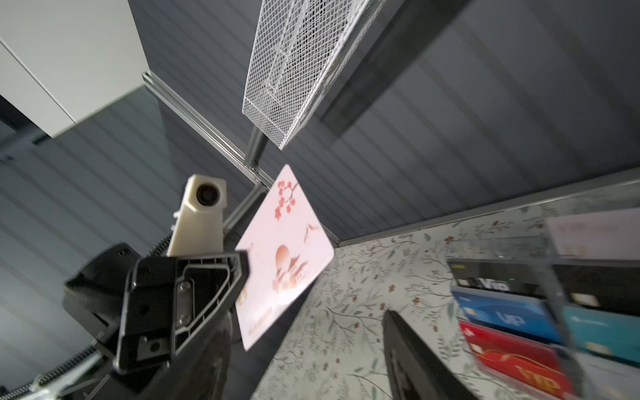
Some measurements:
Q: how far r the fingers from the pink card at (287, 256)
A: about 2.8 cm
